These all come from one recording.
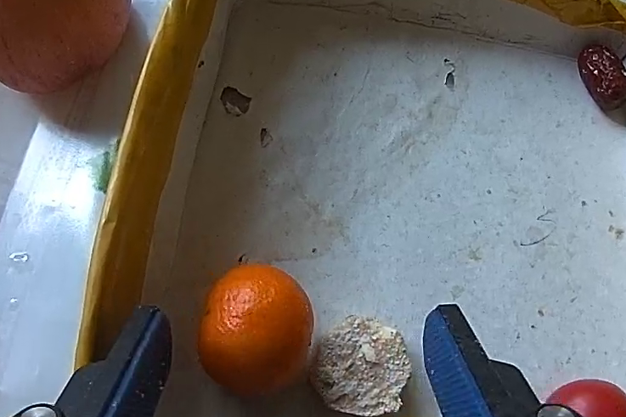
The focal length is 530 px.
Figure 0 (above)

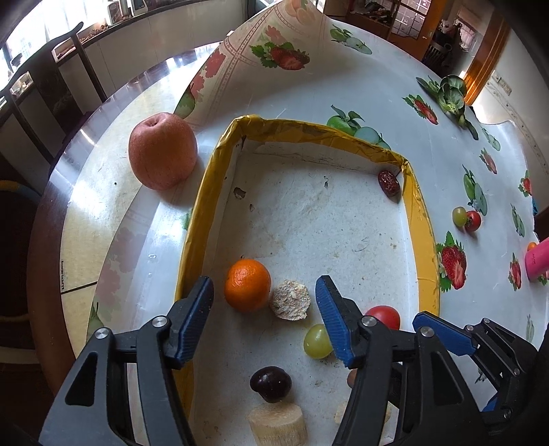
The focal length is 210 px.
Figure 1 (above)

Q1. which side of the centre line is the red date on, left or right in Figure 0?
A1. Right.

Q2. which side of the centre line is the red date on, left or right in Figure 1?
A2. Right.

